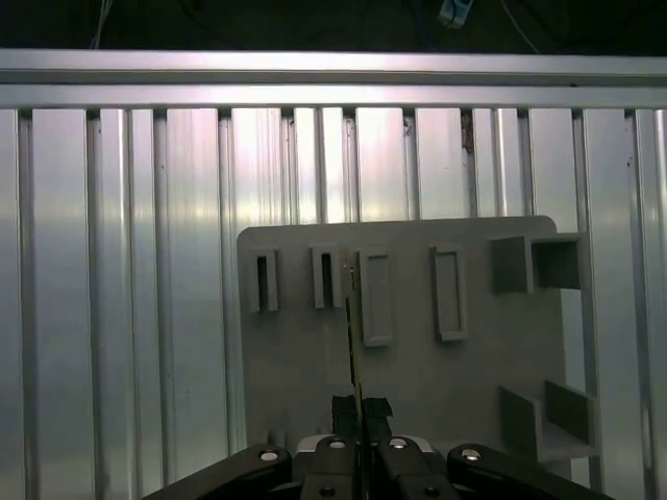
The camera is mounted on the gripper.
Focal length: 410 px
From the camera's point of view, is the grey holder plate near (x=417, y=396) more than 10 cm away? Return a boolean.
true
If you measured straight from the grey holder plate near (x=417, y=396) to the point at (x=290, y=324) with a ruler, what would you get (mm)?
My estimate is 91 mm.
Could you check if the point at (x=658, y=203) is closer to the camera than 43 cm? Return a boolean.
true
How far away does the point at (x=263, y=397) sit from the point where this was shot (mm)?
It's 249 mm away.
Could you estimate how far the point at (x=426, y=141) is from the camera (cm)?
About 27.1 cm.
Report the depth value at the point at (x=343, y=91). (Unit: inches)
I'd estimate 10.5 in.
